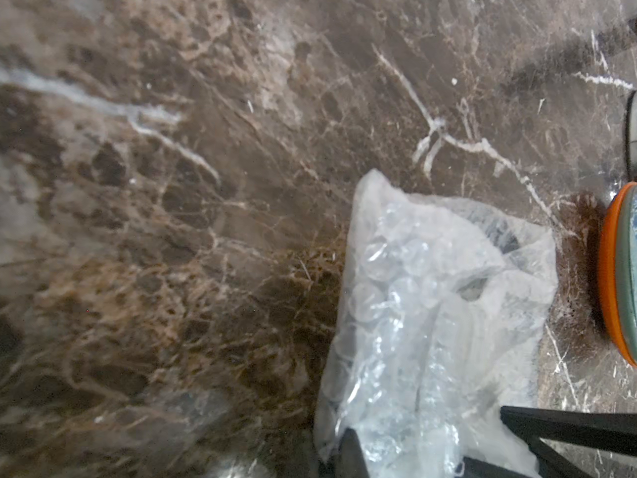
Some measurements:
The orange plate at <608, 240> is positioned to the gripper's right.
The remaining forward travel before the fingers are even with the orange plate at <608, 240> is 172 millimeters.
